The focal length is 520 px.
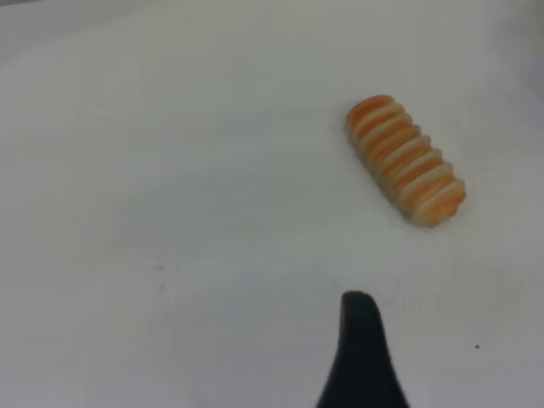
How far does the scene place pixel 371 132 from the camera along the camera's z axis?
51.6 centimetres

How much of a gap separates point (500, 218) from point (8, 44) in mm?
577

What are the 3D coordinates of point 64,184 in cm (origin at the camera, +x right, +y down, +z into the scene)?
(-21.9, -2.6, 53.8)

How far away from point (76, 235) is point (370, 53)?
374 millimetres

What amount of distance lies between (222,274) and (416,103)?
0.921ft

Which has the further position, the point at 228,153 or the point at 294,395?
the point at 228,153

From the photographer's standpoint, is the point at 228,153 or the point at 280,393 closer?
the point at 280,393

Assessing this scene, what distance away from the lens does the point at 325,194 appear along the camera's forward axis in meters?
0.529

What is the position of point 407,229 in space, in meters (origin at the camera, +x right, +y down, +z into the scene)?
(0.127, 0.018, 0.512)

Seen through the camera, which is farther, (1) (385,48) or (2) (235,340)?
(1) (385,48)

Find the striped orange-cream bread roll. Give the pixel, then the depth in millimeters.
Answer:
[407,159], 499 millimeters

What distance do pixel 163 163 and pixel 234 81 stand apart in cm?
12.6

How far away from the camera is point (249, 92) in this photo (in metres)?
0.580

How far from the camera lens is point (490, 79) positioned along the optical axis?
0.581 metres

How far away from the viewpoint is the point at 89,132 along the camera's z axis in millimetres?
563

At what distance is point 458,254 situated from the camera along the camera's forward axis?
501 mm

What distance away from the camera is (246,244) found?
1.669ft

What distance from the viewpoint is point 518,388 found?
451 millimetres
